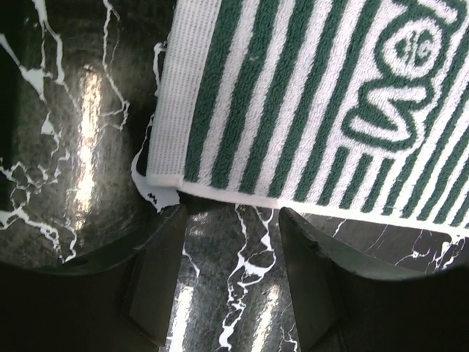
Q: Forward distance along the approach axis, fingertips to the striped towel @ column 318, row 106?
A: 0.045 metres
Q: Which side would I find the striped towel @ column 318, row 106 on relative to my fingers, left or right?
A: right
